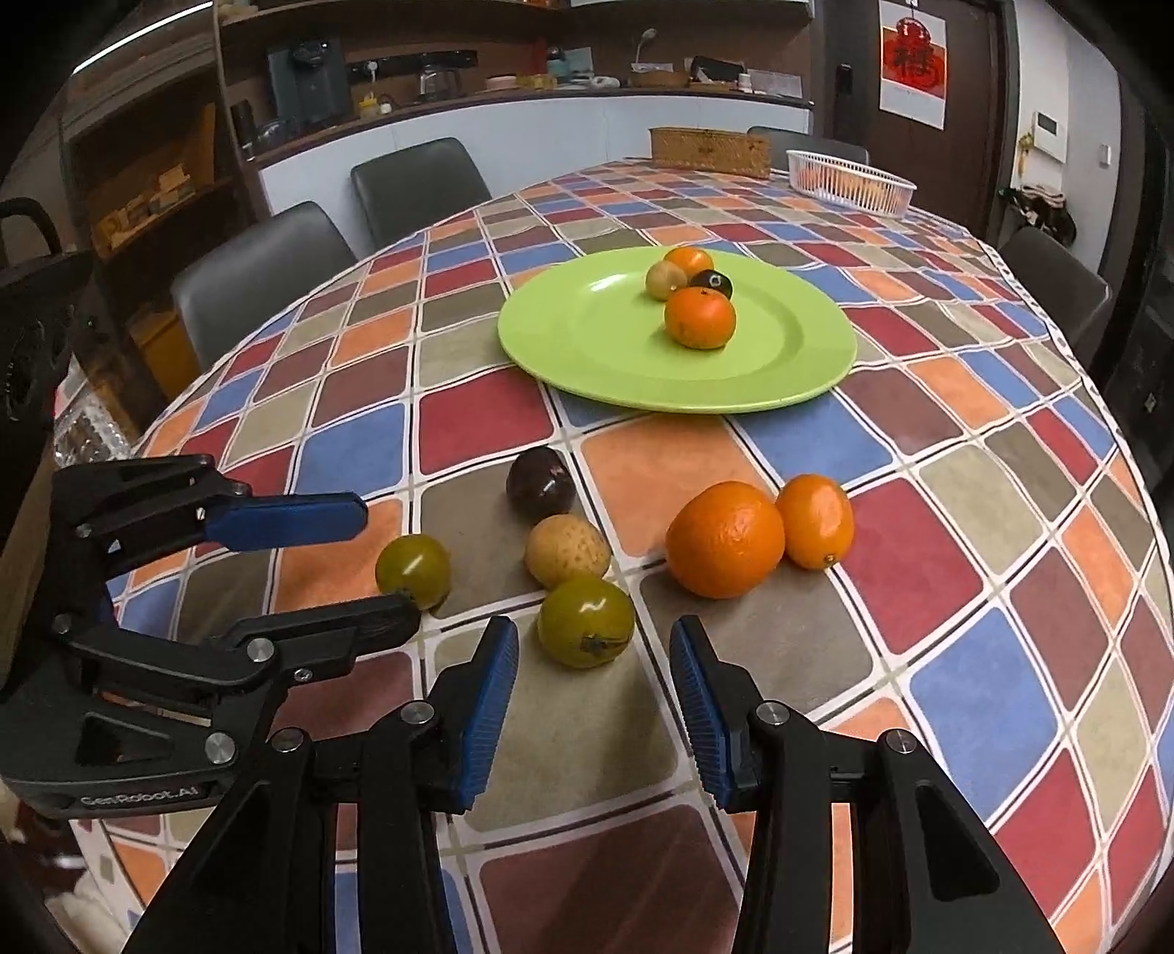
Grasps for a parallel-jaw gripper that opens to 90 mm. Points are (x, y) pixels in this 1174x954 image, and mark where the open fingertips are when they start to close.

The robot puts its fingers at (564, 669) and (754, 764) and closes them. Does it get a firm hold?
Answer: No

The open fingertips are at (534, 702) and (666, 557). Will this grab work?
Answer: No

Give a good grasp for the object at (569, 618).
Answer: [[503, 608], [682, 657]]

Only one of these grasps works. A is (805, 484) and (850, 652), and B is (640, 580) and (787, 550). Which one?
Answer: B

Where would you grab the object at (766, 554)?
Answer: [[637, 544], [801, 588]]

